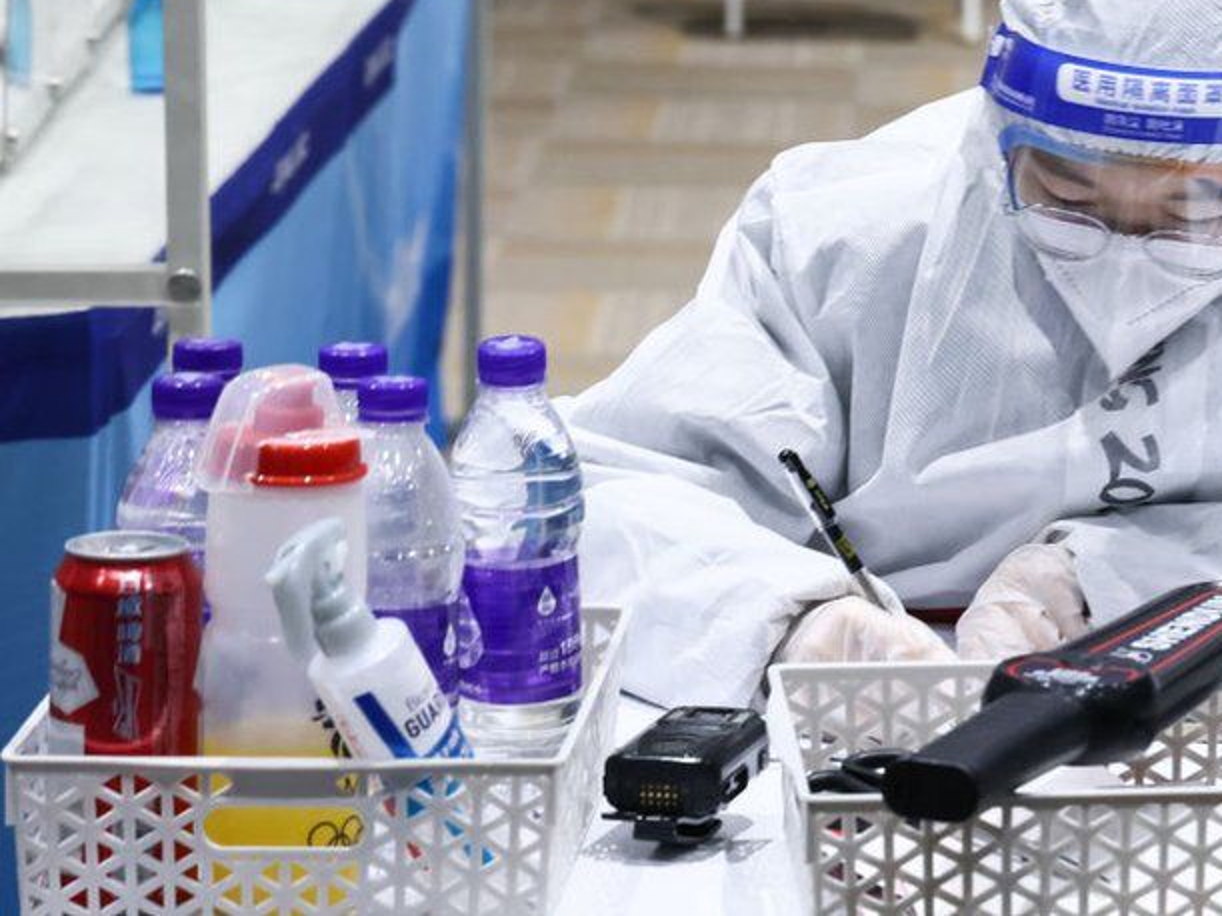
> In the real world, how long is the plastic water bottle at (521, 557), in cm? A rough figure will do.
Around 20 cm.
